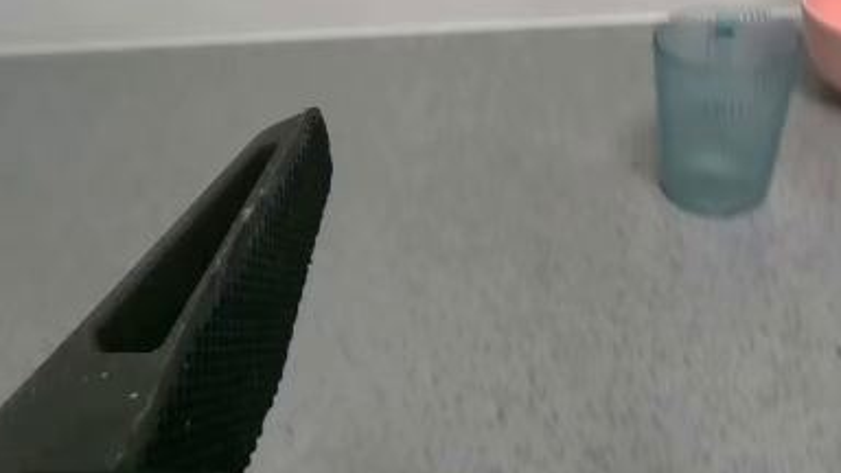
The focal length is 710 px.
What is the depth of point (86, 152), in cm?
58.7
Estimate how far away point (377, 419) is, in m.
0.35
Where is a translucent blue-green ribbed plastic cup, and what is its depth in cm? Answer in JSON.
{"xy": [701, 130], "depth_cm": 41.4}
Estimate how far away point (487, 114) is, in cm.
57.8
